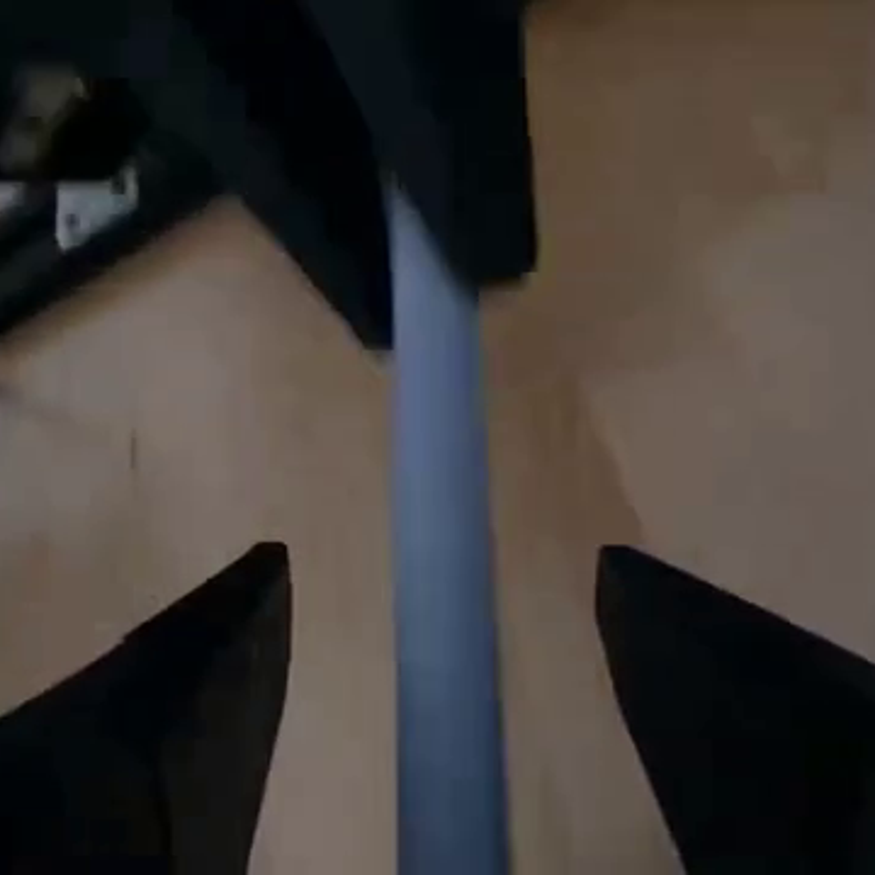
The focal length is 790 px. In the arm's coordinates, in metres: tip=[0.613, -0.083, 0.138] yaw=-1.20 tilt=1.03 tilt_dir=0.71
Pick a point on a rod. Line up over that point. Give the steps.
Rod: at (433, 487)
Where the gripper would land: (636, 751)
Gap right in the picture ≈ 0.010 m, ignoring height (the point only appears left of the landing spot because of the viewpoint)
Gap up in the picture ≈ 0.000 m
Picture right, in the arm's axes = (cos(yaw), sin(yaw)) = (cos(-1.20), sin(-1.20)) = (0.362, -0.932)
Picture up, in the arm's axes = (-sin(yaw), cos(yaw)) = (0.932, 0.362)
Move = gap right · picture right + gap up · picture up = 0.010 · (0.362, -0.932) + 0.000 · (0.932, 0.362) = (0.004, -0.009) m
Goal = tip + move = (0.613, -0.083) + (0.004, -0.009) = (0.617, -0.092) m
Length of the move = √(0.004² + (-0.009)²) = 0.010 m
Lined up before moving (within 0.02 m)? 0.010 < 0.02, so yes
